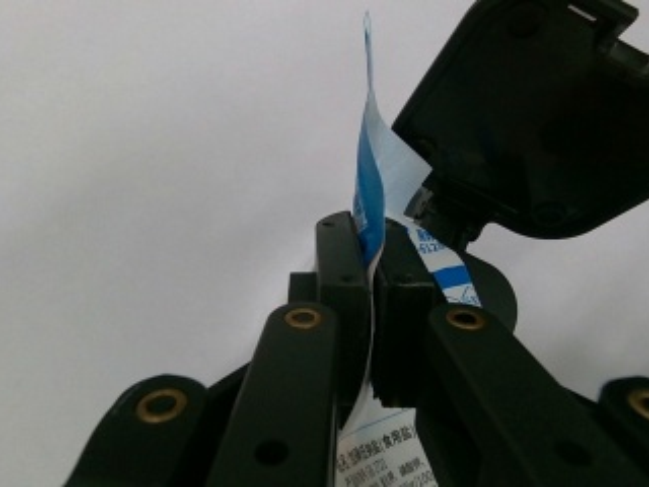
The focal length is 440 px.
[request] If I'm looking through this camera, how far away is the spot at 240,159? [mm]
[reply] That's 237 millimeters.
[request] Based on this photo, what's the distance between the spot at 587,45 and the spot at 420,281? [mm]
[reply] My estimate is 68 millimeters.
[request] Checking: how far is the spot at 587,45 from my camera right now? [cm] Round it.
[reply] Roughly 10 centimeters from the viewpoint.
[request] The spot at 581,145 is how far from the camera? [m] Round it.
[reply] Its depth is about 0.12 meters.
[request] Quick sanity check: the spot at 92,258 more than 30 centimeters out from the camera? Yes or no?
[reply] No.
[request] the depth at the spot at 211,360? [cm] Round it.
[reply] The camera is 21 centimeters from the spot at 211,360.
